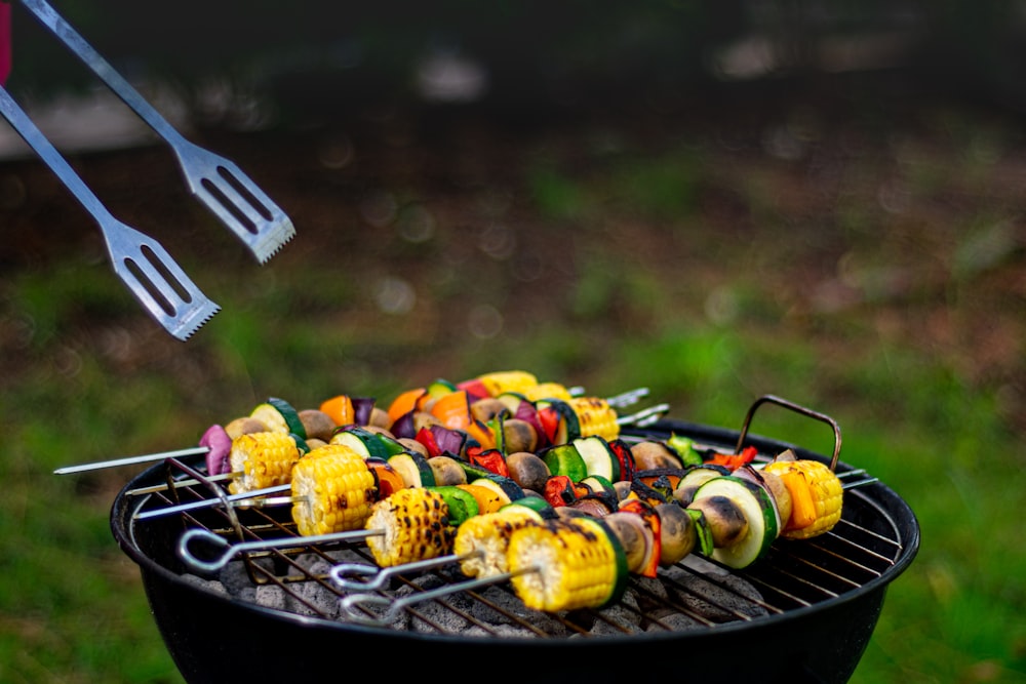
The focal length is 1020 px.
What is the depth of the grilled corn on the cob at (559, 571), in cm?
173.7
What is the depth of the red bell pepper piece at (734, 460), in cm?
251.8
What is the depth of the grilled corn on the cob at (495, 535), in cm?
182.2
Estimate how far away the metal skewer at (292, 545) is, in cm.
176.0
